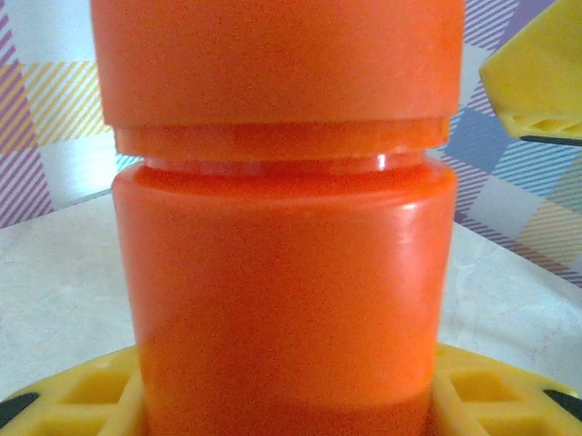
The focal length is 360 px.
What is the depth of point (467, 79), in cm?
58.9
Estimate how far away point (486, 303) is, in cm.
45.4
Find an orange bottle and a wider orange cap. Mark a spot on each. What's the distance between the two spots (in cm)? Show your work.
Orange bottle: at (285, 208), depth ≈ 4.4 cm
Wider orange cap: at (191, 67), depth ≈ 4.2 cm
Offset in the image plane ≈ 2.0 cm
Depth offset = 4.4 - 4.2 = 0.2 cm
Total distance = √(offset in the image plane² + depth offset²) = √(2.0² + 0.2²) = 2.0 cm
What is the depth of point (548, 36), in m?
0.12
